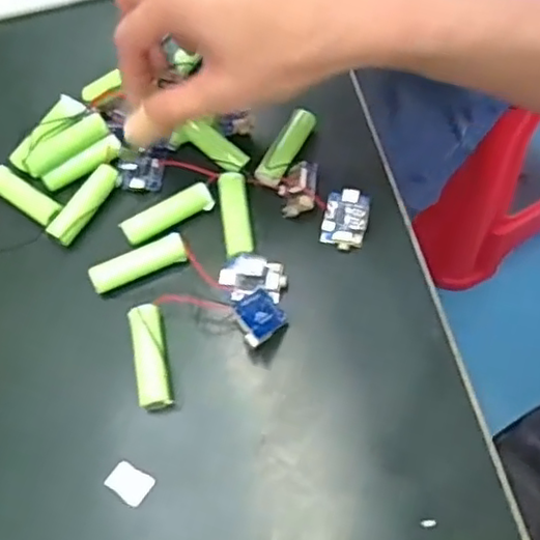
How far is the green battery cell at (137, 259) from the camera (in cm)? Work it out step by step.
Opposite edges: (90, 281), (184, 244)
True size: about 5.4 cm
Size in pixels = sqrt((184 - 90)^2 + (281 - 244)^2) = 101 px
Focal length: about 670 px
Distance from the camera = focal length * true size / size in pixels = 670 * 5.4 / 101 = 35.8 cm
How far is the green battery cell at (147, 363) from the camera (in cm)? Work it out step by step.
Opposite edges: (142, 304), (158, 410)
True size: about 5.3 cm
Size in pixels = sqrt((158 - 142)^2 + (410 - 304)^2) = 107 px
Distance from the camera = focal length * true size / size in pixels = 670 * 5.3 / 107 = 33.2 cm
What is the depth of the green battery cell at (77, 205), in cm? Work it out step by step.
Opposite edges: (114, 168), (55, 239)
True size: about 5.2 cm
Size in pixels = sqrt((114 - 55)^2 + (239 - 168)^2) = 92 px
Distance from the camera = focal length * true size / size in pixels = 670 * 5.2 / 92 = 37.9 cm
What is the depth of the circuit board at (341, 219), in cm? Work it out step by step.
Opposite edges: (344, 188), (344, 250)
True size: about 3.4 cm
Size in pixels = 250 - 188 = 62 px
Distance from the camera = focal length * true size / size in pixels = 670 * 3.4 / 62 = 36.7 cm
